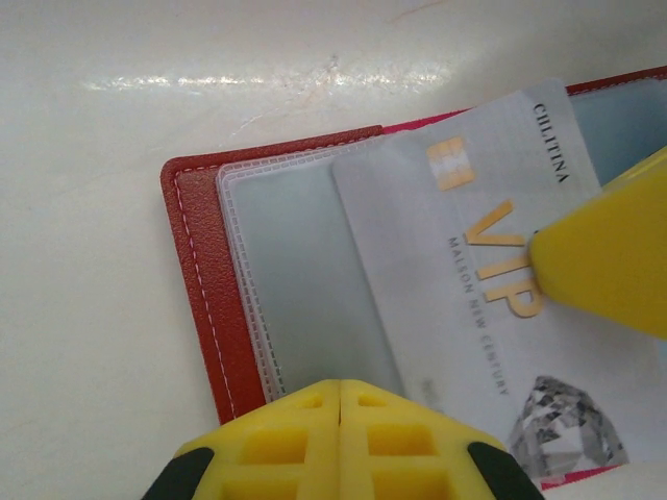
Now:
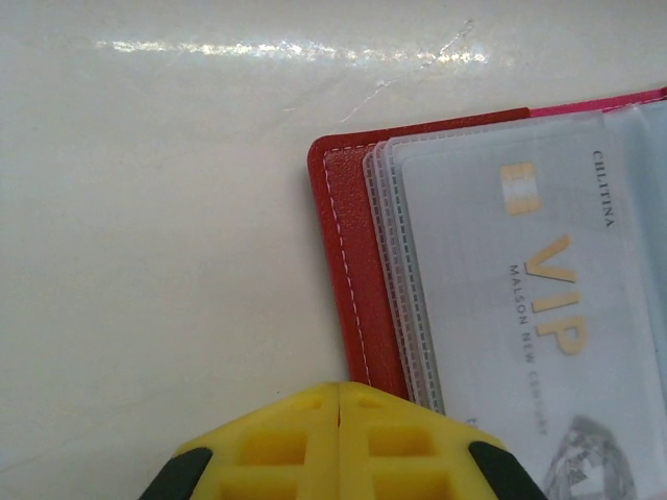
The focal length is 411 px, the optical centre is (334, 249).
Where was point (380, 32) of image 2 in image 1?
[245, 73]
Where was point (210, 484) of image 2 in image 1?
on the gripper
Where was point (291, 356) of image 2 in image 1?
[156, 382]
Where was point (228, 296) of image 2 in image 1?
[94, 326]
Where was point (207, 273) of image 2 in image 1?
[74, 305]
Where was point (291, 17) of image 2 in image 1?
[158, 64]
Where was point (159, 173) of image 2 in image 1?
[29, 213]
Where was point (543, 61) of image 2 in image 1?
[408, 90]
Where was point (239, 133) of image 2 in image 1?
[107, 173]
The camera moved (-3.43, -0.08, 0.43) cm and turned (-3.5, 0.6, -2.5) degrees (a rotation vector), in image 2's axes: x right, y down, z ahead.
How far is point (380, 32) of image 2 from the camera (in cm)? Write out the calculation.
Same point in image 1: (245, 73)
Lens distortion: small
Corrected for the turn = (245, 73) rotated by (3.5, -0.6, 2.5) degrees = (246, 38)
Parallax in x = 246 - 380 = -134 px
Pixels from centre = 246 - 334 = -88 px
Depth = (focal length * move right - pixels from centre * move ahead) / parallax = (411 * (-3.43) - (-88) * 0.43) / (-134) = (-1409.73 - (-37.84)) / (-134) = -1371.89 / (-134) = 10.2 cm
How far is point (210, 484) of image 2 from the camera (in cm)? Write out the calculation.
Same point in image 1: it moves with the camera, so can't triangulate
Depth ≈ 5.5 cm
